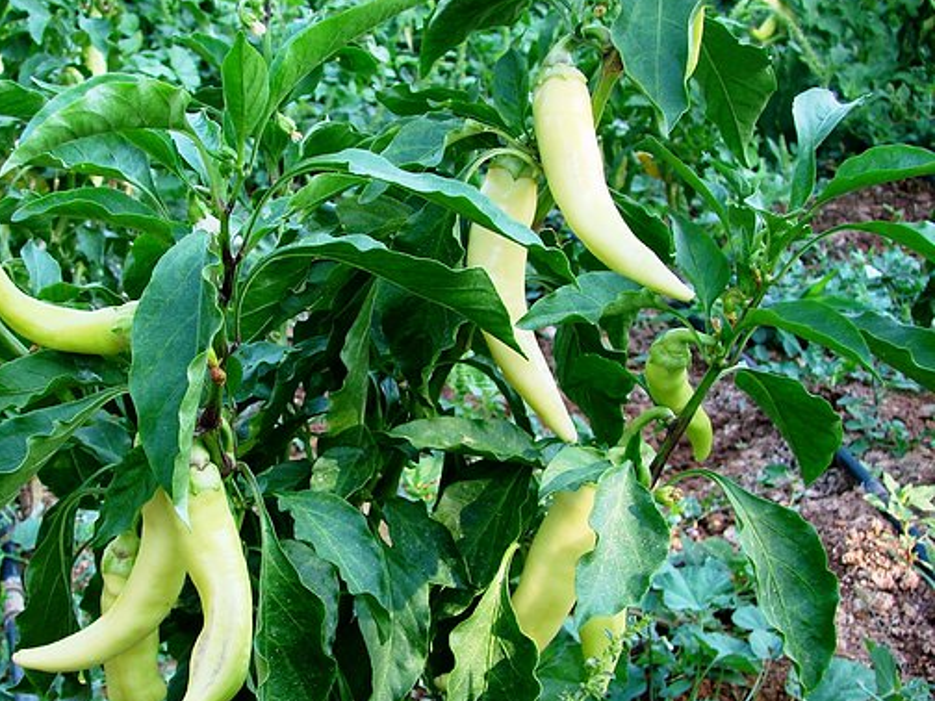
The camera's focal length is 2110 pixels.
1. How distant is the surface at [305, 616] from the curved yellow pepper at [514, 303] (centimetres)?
19.2 cm.
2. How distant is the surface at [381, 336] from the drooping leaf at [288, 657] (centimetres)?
18.8 cm.
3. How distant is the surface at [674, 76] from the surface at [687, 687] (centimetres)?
63.6 cm.
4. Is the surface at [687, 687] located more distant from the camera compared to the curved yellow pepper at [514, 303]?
Yes.
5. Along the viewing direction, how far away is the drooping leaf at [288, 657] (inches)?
40.8 in.
